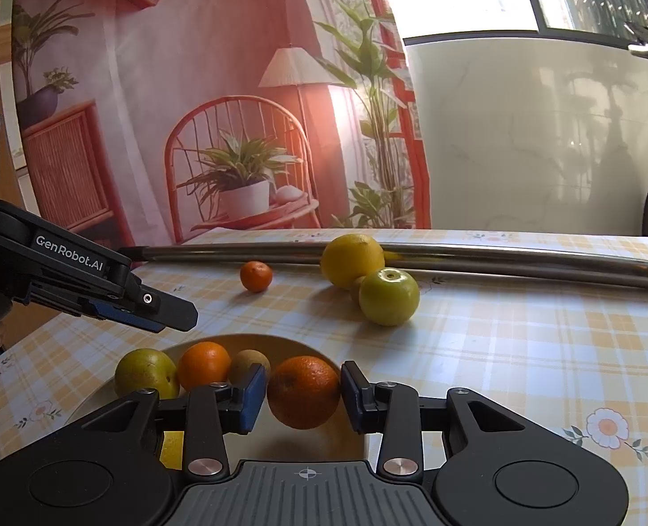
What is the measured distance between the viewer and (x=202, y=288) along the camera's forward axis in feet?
1.342

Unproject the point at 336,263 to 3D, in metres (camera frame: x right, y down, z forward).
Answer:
(0.012, 0.001, 0.312)

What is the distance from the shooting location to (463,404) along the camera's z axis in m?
0.077

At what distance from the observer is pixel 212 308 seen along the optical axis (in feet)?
1.143

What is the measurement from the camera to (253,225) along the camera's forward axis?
887mm

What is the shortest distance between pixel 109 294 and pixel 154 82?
2.529 feet

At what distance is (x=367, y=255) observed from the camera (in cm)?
30.5

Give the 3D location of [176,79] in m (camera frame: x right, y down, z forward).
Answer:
(-0.357, -0.472, 0.684)

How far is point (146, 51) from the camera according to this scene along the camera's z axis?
61.8 centimetres

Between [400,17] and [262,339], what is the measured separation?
160.4 cm

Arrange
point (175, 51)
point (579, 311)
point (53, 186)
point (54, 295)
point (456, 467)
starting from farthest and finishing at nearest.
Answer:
point (175, 51)
point (53, 186)
point (579, 311)
point (54, 295)
point (456, 467)

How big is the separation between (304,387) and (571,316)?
0.230 metres

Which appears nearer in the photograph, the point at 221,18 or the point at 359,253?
the point at 359,253

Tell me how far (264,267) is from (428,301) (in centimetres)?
17.9

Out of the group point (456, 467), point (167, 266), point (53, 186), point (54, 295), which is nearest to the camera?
point (456, 467)

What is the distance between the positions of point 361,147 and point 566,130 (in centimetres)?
86.1

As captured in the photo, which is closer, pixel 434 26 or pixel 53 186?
pixel 53 186

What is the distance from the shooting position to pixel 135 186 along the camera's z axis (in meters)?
0.698

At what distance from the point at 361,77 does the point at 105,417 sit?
44.34 inches

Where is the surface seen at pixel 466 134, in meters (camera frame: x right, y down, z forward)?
(0.578, -0.526, 1.187)

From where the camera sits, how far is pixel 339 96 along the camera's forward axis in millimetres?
939

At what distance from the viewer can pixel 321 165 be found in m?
0.967

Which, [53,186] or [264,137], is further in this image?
[264,137]
